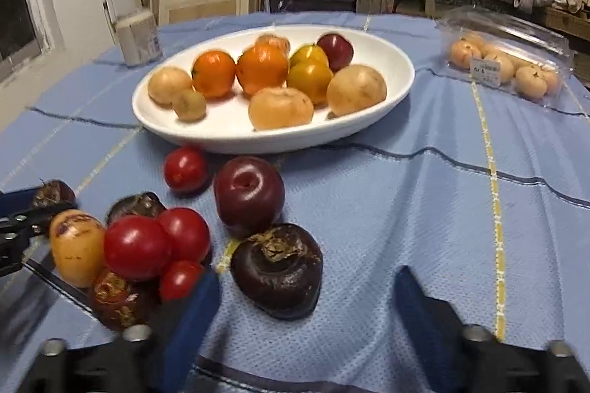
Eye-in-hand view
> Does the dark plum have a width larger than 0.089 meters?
No.
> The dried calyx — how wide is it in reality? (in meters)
Approximately 0.040 meters.
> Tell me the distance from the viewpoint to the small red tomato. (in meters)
Approximately 0.126 meters.
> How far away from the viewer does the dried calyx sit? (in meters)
Approximately 0.133 meters.
